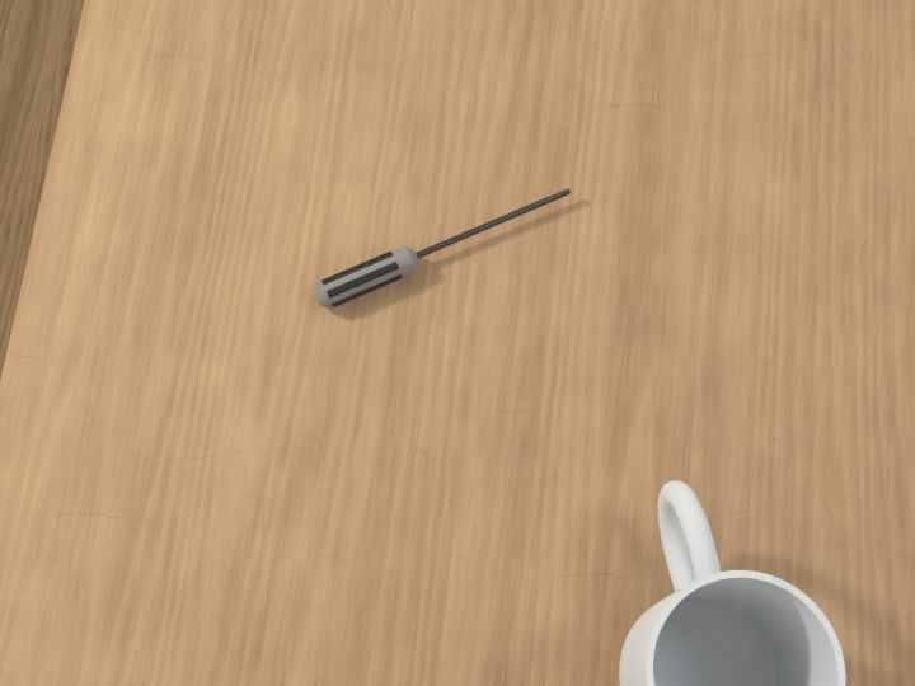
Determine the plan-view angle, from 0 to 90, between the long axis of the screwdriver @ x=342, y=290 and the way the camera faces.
66°

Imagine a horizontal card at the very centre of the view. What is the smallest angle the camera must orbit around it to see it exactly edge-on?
74°

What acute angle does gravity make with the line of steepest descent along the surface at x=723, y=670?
90°

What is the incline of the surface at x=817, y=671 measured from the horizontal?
89°

